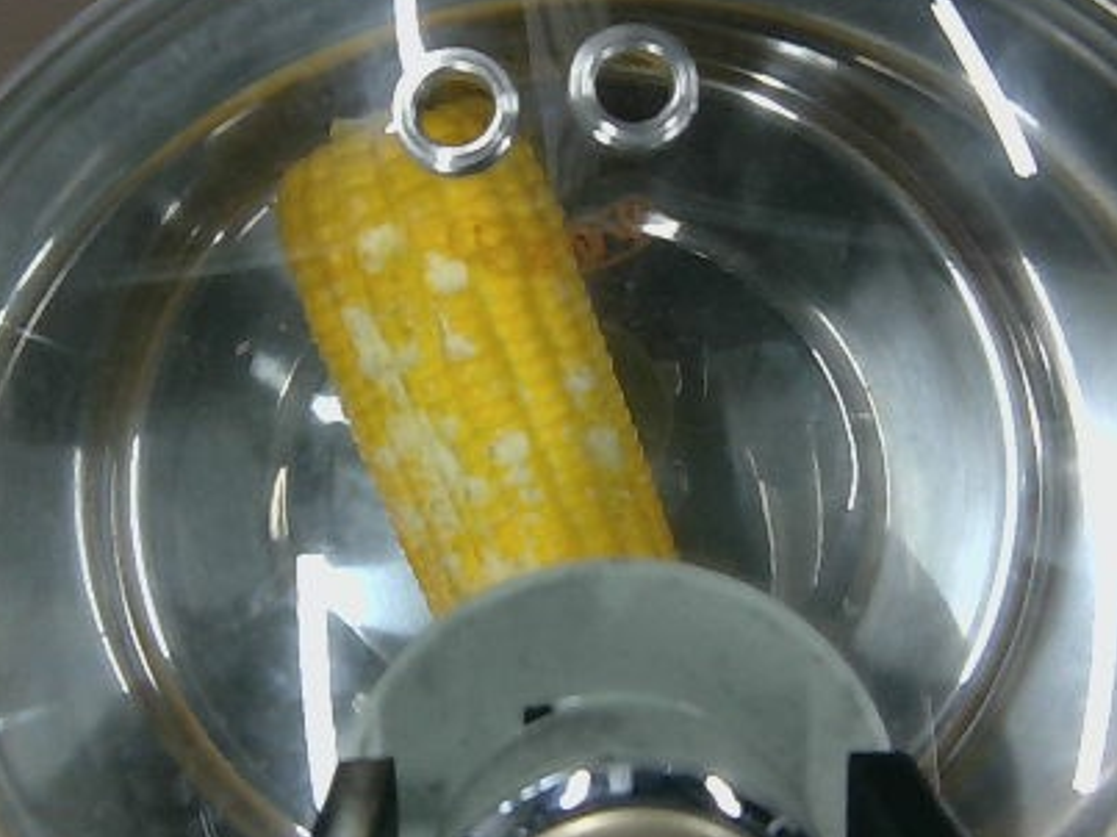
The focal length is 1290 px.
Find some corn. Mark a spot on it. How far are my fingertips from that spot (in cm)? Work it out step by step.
Where the fingertips would meet: at (618, 821), depth ≈ 16.0 cm
Corn: at (447, 303), depth ≈ 22.0 cm
Ahead = object depth − fingertip depth = 22.0 − 16.0 = 6.0 cm
Right of the fingertips ≈ -2.5 cm
Down from the fingertips ≈ -6.7 cm
Total distance = √(ahead² + right² + down²) = √(6.0² + (-2.5)² + (-6.7)²) = 9.3 cm
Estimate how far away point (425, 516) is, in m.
0.230
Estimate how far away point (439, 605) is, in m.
0.234
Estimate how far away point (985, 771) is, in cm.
25.6
